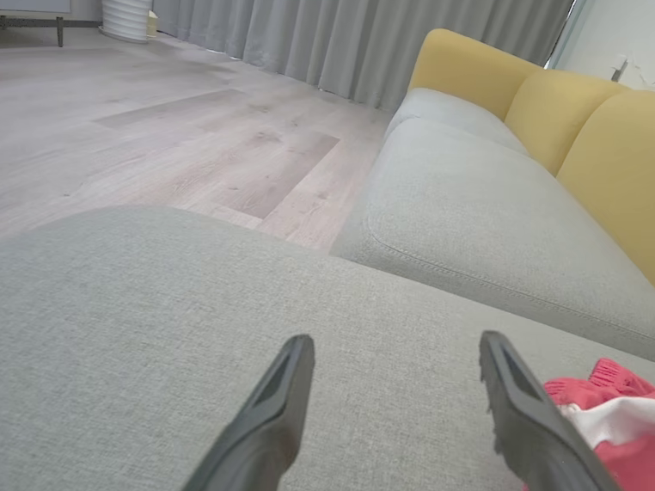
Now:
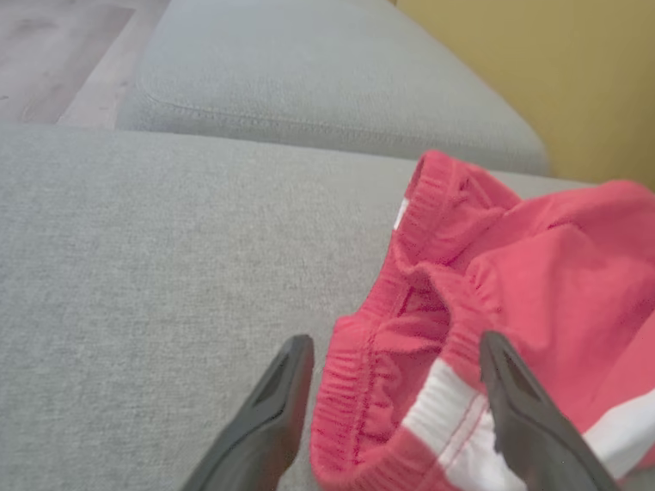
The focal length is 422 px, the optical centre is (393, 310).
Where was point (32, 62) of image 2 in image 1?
[259, 166]
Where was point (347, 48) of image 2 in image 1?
[523, 223]
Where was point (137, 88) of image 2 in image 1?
[364, 226]
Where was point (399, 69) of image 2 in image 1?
[564, 247]
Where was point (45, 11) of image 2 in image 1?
[276, 129]
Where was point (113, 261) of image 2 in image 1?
[383, 382]
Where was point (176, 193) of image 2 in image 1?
[415, 334]
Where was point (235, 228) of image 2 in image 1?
[456, 375]
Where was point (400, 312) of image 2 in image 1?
hidden
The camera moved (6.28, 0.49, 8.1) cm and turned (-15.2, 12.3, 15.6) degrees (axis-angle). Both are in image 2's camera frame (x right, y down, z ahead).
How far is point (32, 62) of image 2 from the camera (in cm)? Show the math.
Match in image 1: (259, 166)
Lens distortion: too large to triangulate
Estimated depth ≈ 114.2 cm
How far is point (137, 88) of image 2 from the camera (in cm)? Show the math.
Match in image 1: (364, 226)
Lens distortion: too large to triangulate
Estimated depth ≈ 44.1 cm
